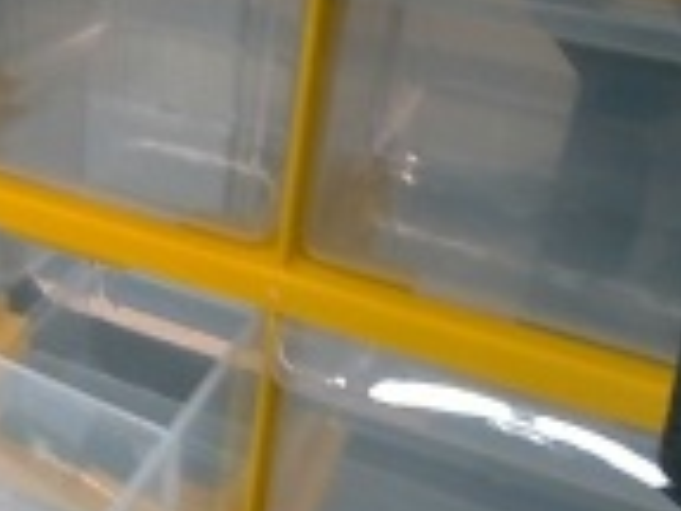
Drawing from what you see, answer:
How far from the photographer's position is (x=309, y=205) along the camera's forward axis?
0.799ft

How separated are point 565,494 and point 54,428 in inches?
4.76

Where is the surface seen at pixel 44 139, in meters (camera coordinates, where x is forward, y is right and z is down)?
(0.259, -0.077, -0.030)

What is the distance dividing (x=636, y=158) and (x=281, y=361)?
0.096m

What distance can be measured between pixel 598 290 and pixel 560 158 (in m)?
0.031

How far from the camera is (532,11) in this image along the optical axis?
0.199 meters

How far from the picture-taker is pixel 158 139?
9.80 inches

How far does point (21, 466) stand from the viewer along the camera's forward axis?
0.256 m

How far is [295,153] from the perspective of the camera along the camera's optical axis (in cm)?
23.4

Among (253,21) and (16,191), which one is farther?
(16,191)

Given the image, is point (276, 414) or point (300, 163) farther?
point (276, 414)

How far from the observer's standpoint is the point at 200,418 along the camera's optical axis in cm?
23.4

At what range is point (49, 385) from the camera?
235mm

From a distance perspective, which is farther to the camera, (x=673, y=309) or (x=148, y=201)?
(x=148, y=201)

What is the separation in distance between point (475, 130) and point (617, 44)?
35mm

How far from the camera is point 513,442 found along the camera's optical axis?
0.252 m

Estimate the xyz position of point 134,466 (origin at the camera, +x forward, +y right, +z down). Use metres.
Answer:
(0.236, -0.048, 0.049)

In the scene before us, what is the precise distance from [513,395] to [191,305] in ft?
0.261

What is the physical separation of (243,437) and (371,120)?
97 mm

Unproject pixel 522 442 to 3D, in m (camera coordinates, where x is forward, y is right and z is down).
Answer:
(0.251, 0.040, 0.043)

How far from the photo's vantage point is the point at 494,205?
0.231 meters
